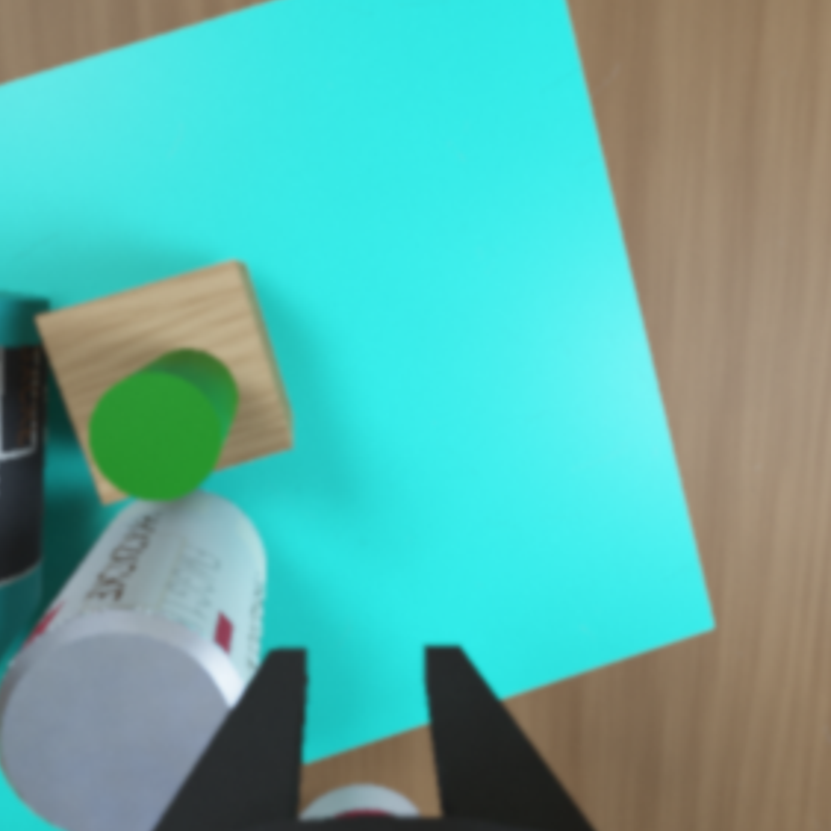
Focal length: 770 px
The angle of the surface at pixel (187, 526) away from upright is 0 deg.
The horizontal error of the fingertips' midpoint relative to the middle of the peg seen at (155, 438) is 0.051 m.
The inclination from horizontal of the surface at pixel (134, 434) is 0 deg.
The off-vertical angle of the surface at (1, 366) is 40 deg.
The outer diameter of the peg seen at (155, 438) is 0.031 m.
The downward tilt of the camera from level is 76 deg.
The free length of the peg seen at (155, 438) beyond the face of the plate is 0.061 m.
